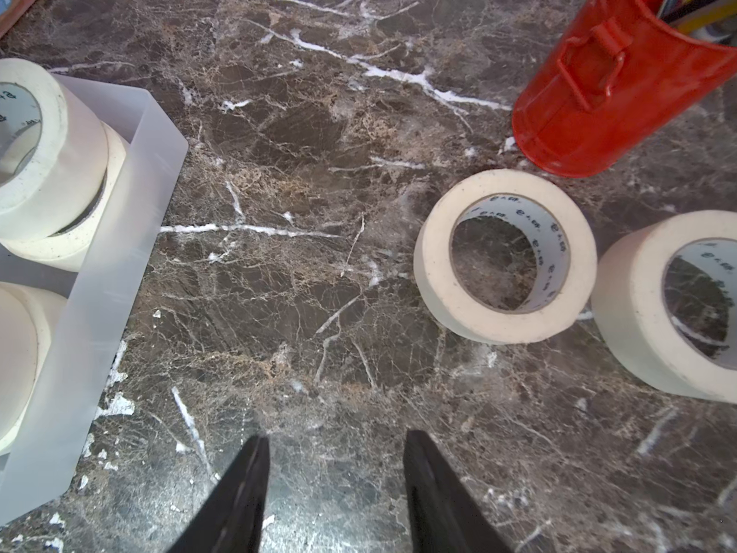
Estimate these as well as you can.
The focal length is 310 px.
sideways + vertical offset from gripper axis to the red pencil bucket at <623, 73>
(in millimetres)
right 164 mm, up 106 mm
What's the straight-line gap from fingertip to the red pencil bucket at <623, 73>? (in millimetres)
241 mm
